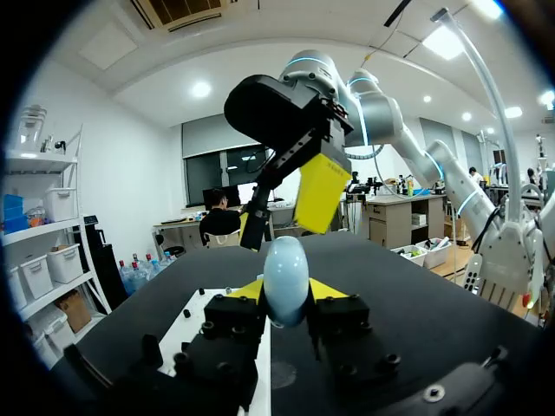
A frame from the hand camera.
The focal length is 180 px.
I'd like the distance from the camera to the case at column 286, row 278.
0.3 feet
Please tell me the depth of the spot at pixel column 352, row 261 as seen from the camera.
1.4 feet
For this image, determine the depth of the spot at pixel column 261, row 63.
5.3 feet
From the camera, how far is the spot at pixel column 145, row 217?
6.6 feet
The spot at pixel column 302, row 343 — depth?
0.6 feet
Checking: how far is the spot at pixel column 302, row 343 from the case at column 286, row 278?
0.5 feet
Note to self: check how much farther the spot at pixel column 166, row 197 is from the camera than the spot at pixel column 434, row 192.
3.2 feet
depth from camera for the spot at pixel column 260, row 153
9.7 feet
